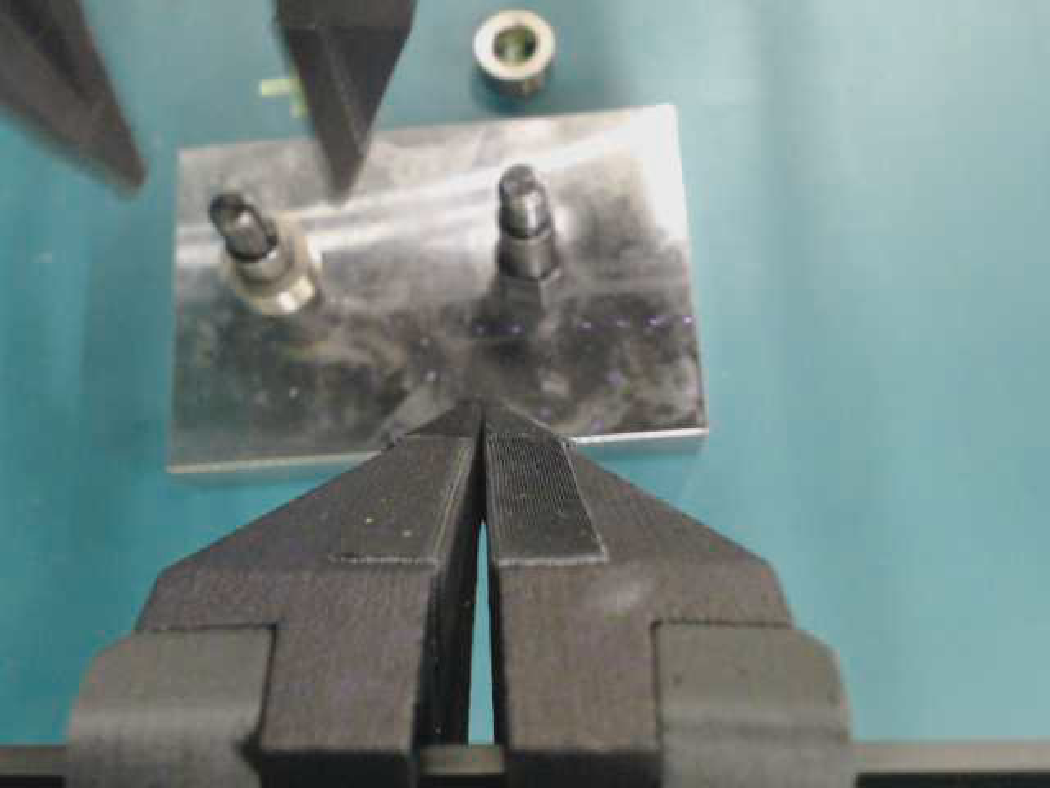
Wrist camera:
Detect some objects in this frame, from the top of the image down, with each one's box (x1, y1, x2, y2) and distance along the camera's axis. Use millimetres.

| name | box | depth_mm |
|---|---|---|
| metal ring | [474, 10, 556, 98] | 337 |
| silver metal block | [169, 107, 707, 474] | 295 |
| metal peg | [499, 164, 558, 282] | 264 |
| metal ring | [223, 220, 320, 317] | 280 |

